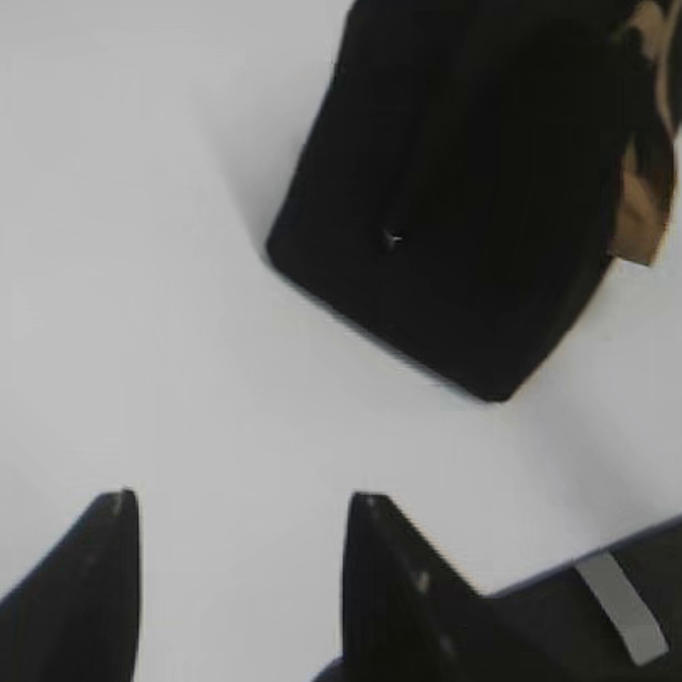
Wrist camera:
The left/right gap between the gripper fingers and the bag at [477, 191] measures 10.3 centimetres to the right.
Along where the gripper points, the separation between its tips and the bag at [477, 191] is 25.4 centimetres.
